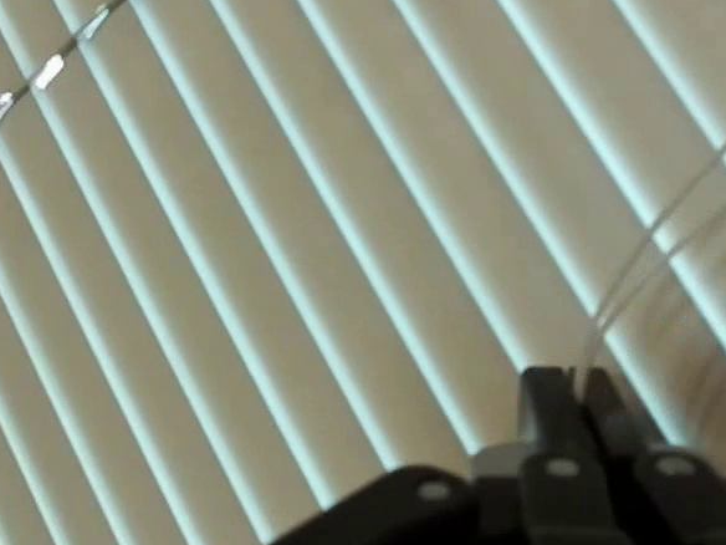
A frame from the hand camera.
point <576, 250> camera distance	0.19 metres
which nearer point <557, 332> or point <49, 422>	point <557, 332>
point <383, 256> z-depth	0.21 metres
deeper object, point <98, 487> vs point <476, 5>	point <98, 487>
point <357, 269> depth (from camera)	0.21 metres
